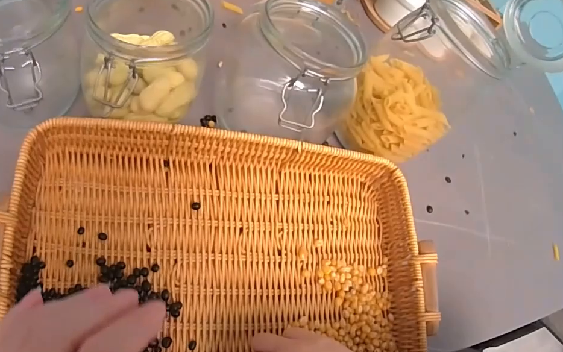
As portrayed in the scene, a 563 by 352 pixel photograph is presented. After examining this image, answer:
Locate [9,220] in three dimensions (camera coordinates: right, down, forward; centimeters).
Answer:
(-18.2, 2.5, 19.9)

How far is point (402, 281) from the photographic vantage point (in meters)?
0.339

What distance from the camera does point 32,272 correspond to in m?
0.226

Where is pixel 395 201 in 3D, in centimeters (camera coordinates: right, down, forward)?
(11.8, 2.4, 36.9)

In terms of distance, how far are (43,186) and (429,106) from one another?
1.238 ft

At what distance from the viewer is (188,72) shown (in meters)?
0.315

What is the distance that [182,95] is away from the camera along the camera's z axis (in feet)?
0.980

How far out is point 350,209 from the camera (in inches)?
14.78

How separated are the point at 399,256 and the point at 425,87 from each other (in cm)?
18.2

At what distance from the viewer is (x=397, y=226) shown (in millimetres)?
361

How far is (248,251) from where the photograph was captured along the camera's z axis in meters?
0.313

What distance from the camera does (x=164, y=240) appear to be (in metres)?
0.287

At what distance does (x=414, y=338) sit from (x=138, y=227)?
26.7 centimetres

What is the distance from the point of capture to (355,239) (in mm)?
362

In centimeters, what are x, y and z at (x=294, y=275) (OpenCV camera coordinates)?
(1.2, 8.7, 32.1)
